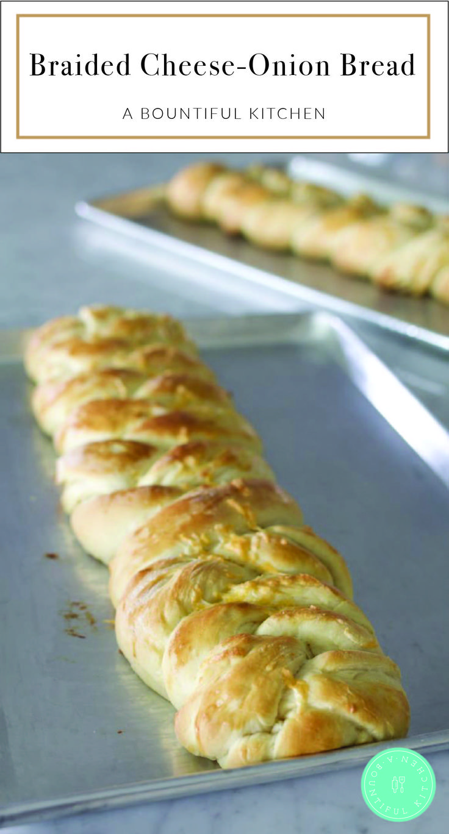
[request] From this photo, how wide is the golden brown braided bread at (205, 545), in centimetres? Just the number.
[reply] 11.5
